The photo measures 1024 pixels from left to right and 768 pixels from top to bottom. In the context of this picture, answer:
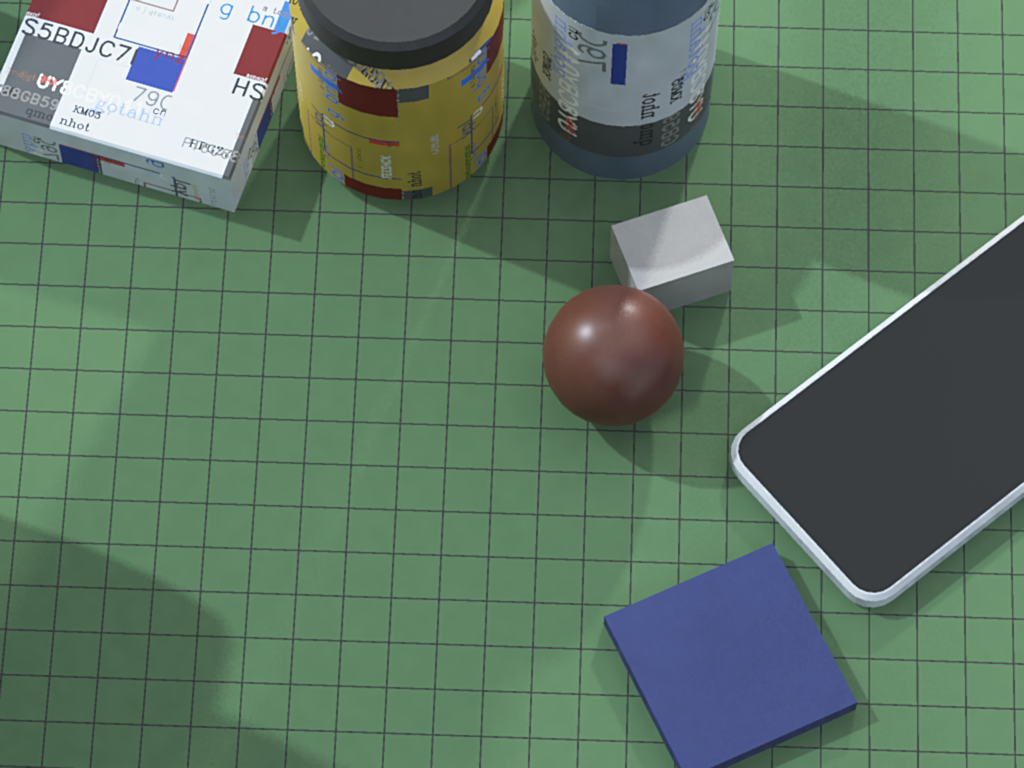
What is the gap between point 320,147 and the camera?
124.5 cm

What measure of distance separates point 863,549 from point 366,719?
15.7 centimetres

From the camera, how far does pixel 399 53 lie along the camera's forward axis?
46.21 inches

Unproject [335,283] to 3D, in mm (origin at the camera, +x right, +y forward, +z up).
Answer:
(-55, 1247, 31)

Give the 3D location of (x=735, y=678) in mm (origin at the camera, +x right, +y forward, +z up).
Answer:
(66, 1186, -87)

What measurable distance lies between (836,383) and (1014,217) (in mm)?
85

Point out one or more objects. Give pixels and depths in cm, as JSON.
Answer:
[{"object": "block", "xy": [674, 254], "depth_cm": 122.8}]

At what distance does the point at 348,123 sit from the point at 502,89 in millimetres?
56

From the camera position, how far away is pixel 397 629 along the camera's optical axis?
1199 mm

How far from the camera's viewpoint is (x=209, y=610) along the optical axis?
1.202 m

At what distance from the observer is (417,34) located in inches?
46.16

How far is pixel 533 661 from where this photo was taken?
119.5 centimetres

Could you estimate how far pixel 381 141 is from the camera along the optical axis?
121.8 centimetres

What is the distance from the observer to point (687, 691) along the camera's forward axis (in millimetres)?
1184

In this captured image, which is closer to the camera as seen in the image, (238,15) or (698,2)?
(698,2)

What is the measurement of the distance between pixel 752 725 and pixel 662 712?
0.027 meters

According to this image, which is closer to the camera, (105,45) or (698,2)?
(698,2)
